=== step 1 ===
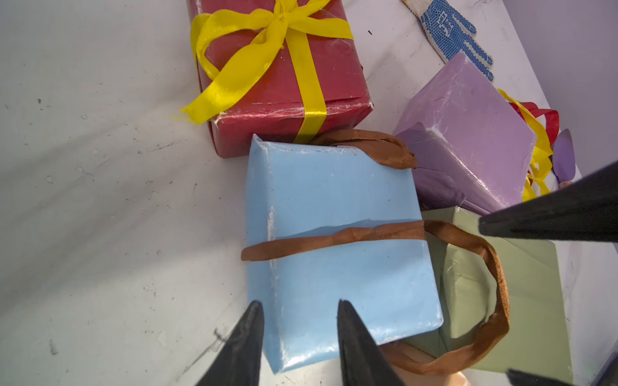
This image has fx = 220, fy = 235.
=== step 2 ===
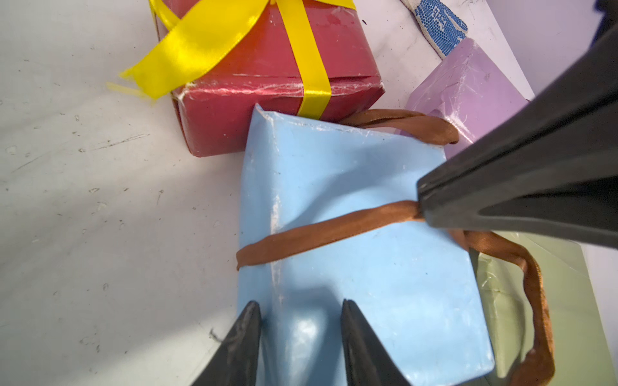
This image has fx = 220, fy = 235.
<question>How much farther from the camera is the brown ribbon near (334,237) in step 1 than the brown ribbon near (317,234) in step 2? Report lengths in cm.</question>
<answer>4.9</answer>
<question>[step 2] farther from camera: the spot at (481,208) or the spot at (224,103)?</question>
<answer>spot at (224,103)</answer>
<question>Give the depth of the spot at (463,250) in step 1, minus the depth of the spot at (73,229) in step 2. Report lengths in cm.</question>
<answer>7.2</answer>
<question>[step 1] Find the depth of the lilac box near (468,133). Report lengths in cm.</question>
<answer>22.2</answer>
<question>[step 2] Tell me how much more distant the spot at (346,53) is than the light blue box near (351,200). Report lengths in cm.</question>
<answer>3.5</answer>
